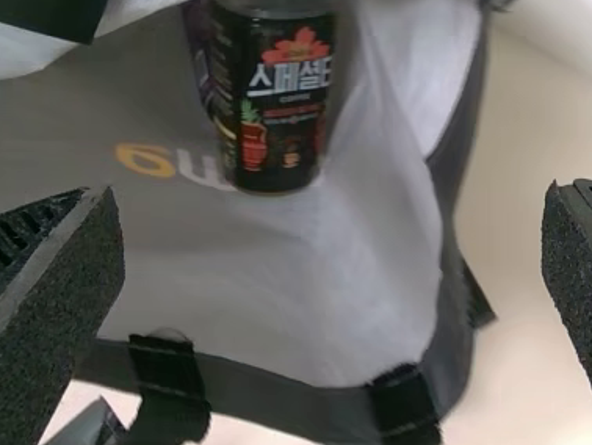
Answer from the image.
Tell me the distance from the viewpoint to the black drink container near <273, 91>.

34 cm

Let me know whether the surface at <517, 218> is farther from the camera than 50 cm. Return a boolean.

false

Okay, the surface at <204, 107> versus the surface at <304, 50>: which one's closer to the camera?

the surface at <304, 50>

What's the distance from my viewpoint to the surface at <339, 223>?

39 cm

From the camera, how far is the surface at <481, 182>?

39 cm

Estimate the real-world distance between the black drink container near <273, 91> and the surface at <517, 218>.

17 cm

